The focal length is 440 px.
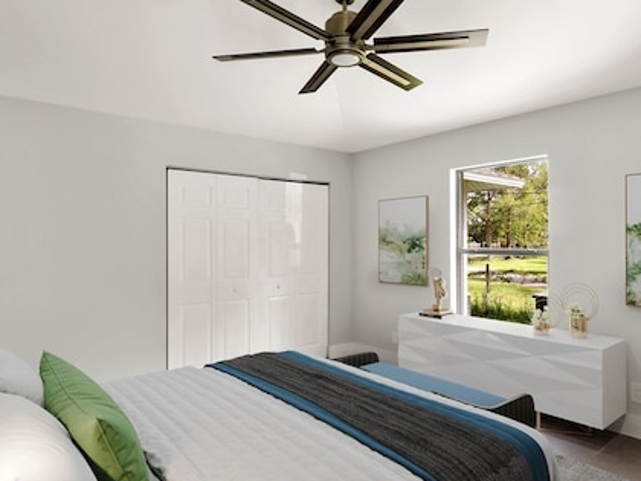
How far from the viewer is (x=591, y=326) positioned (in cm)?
337

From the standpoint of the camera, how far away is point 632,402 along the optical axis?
3.13 metres

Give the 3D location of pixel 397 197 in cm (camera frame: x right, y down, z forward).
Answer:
(89, -49, 496)

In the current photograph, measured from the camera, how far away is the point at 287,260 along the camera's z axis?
4965 mm

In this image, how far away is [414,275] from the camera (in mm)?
4760

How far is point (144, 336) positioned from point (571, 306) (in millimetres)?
3660

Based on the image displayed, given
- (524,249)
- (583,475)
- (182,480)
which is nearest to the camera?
(182,480)

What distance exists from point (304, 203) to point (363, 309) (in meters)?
1.50

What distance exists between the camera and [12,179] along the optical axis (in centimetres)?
341

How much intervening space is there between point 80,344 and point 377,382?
8.54 ft

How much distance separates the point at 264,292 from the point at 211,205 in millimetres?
1096

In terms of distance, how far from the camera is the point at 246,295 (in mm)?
4626

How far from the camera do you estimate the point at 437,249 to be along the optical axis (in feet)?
15.0

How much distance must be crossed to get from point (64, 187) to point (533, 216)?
3.99 metres

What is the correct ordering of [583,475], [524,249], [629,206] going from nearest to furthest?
[583,475]
[629,206]
[524,249]

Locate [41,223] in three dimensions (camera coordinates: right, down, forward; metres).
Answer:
(-2.17, -0.13, 3.51)

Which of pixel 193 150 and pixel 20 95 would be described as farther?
pixel 193 150

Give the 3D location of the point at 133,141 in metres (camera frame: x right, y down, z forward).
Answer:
(-1.64, -0.87, 3.92)

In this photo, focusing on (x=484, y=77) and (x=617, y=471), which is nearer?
(x=617, y=471)

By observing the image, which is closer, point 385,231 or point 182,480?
point 182,480

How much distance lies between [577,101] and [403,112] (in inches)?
55.2

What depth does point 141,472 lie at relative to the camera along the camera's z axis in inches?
52.3

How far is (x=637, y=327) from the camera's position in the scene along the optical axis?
10.2 feet
